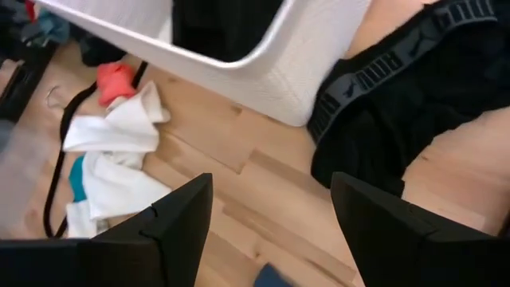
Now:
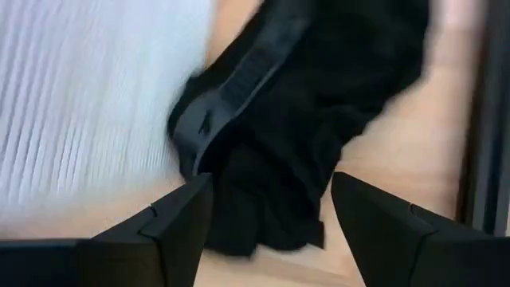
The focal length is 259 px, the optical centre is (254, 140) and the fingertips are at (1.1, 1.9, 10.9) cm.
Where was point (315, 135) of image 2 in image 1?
[418, 121]
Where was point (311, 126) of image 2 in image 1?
[417, 114]
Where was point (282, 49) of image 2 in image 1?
[410, 56]
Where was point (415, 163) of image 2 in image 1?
[487, 163]
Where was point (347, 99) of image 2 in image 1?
[449, 101]
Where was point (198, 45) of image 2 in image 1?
[349, 39]
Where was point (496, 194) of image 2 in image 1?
out of view
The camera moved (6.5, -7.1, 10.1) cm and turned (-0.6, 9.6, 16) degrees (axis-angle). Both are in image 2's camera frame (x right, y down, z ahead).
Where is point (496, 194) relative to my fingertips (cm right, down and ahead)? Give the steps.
Same point in image 1: out of view, so can't triangulate
Depth ≈ 17.0 cm
Right of the camera ≈ 16.1 cm
Down from the camera ≈ 3.6 cm
From the fingertips = (right, down, depth) − fingertips = (16.1, 3.6, 17.0) − (1.1, 1.9, 10.9) = (15.0, 1.7, 6.1) cm
Between the fingers? no
